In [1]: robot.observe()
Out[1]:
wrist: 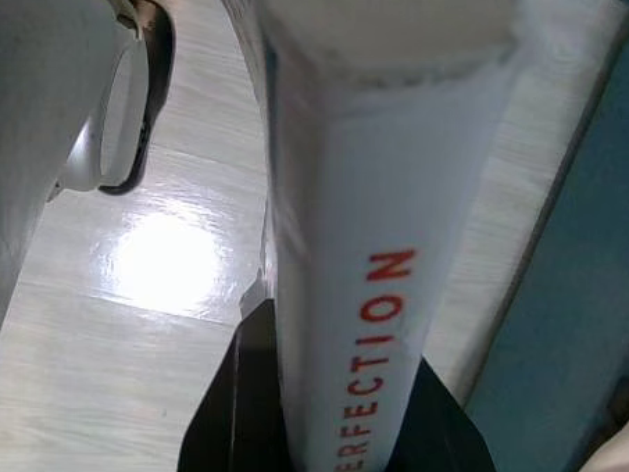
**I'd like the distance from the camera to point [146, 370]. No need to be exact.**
The camera's distance to point [146, 370] comes out to 26 in.

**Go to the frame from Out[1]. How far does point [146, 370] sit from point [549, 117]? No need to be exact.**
The segment joining point [549, 117] and point [146, 370] has a length of 22 in.

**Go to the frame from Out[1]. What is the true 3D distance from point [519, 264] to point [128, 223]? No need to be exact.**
The Euclidean distance from point [519, 264] to point [128, 223] measures 19 in.

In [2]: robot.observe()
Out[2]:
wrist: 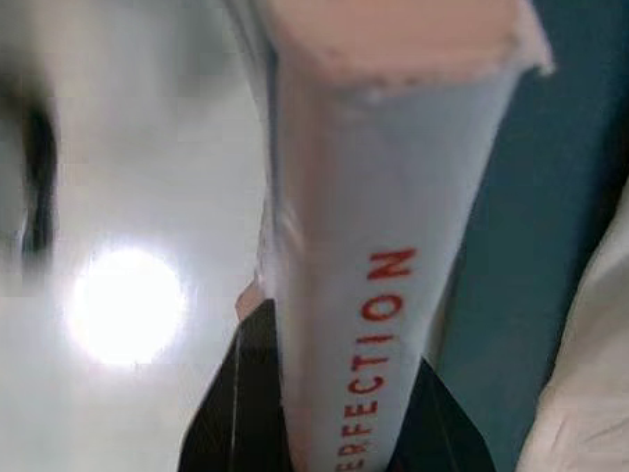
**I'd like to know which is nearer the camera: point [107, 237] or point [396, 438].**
Comparing how far point [107, 237] and point [396, 438] are from the camera, the nearer is point [396, 438].

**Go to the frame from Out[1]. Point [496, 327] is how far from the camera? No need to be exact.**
The distance between the lens and point [496, 327] is 29 in.

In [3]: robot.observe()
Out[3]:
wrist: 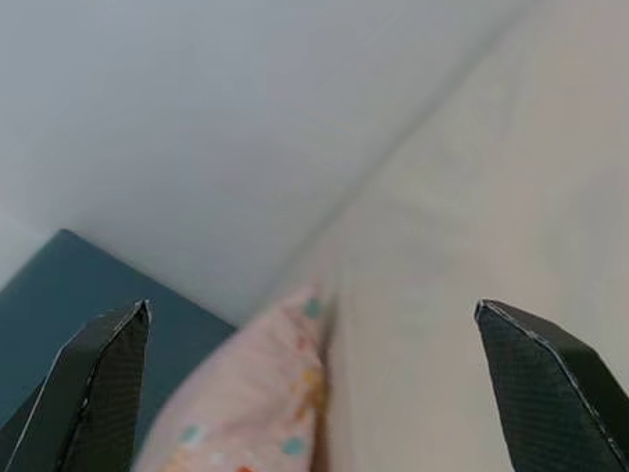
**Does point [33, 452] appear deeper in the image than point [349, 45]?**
no

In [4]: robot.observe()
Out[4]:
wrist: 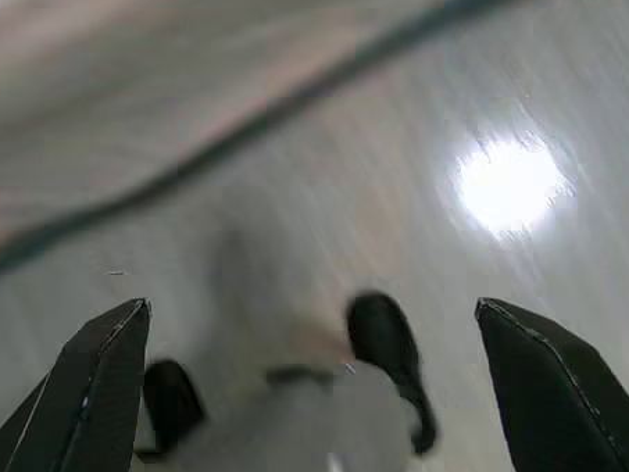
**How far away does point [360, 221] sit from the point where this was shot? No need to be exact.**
From the viewpoint of this photo, point [360, 221] is 25 in away.

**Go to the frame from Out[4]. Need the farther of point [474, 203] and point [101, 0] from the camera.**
As for point [474, 203] and point [101, 0], the farther away is point [474, 203].

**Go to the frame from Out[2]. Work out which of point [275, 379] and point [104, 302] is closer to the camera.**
Comparing how far point [275, 379] and point [104, 302] are from the camera, the nearer is point [275, 379].

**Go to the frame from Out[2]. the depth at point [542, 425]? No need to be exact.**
The camera's distance to point [542, 425] comes out to 19 in.

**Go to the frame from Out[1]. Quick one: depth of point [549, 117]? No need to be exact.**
Point [549, 117] sits 26 in from the camera.

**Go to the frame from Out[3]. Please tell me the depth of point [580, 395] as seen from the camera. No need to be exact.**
The depth of point [580, 395] is 3 in.

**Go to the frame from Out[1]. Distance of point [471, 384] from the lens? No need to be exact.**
Looking through the camera, point [471, 384] is about 29 in away.

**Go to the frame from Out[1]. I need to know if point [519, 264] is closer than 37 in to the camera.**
yes

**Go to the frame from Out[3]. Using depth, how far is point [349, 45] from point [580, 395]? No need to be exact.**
The segment joining point [349, 45] and point [580, 395] has a length of 35 in.

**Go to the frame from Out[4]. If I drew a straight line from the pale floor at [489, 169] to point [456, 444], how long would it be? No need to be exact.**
The pale floor at [489, 169] and point [456, 444] are 12 in apart.

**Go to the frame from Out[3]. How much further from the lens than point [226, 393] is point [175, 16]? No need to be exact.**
Along the optical axis, point [175, 16] is offset behind point [226, 393] by 9 in.

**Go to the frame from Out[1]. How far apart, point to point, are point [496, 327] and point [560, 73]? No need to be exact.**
A straight line from point [496, 327] to point [560, 73] would be 12 in long.

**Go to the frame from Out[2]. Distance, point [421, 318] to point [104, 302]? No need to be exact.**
The actual distance between point [421, 318] and point [104, 302] is close to 24 in.

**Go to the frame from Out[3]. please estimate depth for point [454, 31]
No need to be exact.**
The range from the camera to point [454, 31] is 35 in.

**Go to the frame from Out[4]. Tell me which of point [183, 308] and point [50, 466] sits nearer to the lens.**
Between point [50, 466] and point [183, 308], the nearer to the camera turns out to be point [50, 466].

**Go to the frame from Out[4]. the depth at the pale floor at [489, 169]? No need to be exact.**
Relative to the camera, the pale floor at [489, 169] sits at a depth of 24 in.

